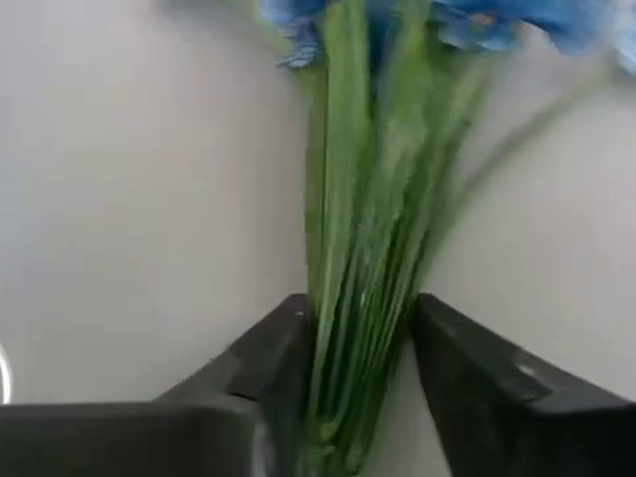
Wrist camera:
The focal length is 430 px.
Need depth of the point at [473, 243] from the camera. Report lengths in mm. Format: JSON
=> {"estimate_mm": 112}
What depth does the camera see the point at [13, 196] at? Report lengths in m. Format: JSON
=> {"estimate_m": 0.124}
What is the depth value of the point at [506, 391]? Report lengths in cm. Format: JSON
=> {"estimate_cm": 6.1}
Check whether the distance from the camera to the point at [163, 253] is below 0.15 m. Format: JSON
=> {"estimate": true}
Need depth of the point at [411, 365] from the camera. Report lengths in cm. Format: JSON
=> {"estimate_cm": 10.2}
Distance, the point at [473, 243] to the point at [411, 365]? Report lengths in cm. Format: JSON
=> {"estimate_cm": 3.6}
